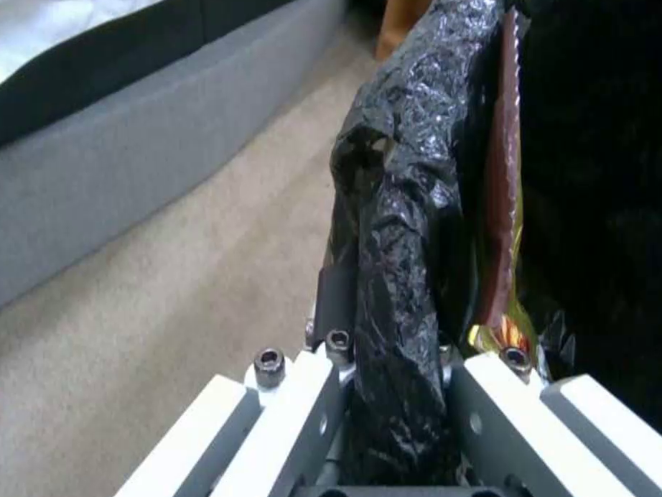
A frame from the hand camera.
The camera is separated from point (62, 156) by 45.8cm.
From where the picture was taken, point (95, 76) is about 45.0cm away.
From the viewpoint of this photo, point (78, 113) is 46.0cm away.
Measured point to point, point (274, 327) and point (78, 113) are 35.0cm apart.
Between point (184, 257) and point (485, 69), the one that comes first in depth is point (485, 69).
